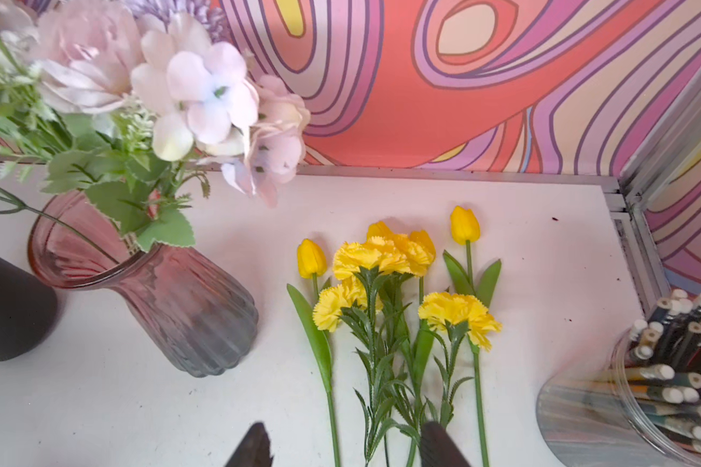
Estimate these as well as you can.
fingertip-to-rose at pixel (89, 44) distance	194 millimetres
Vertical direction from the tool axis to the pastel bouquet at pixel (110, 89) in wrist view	up
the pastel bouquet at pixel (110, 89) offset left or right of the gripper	110 millimetres to the left
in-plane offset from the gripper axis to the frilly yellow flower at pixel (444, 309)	98 millimetres to the right, 132 millimetres down
